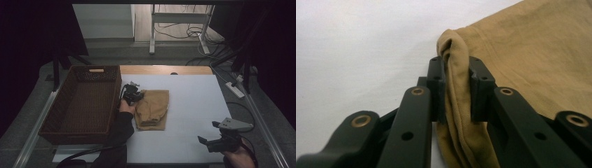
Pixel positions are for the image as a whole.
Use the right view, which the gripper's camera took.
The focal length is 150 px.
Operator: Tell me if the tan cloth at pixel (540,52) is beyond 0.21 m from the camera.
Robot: no
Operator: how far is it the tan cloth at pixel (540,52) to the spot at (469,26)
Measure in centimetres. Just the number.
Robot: 5.7
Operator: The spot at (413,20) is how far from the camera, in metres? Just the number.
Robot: 0.131
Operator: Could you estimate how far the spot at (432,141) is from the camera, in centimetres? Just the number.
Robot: 8.7
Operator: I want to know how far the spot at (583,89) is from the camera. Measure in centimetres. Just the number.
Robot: 10.1
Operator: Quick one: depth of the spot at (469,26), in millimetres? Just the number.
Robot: 114
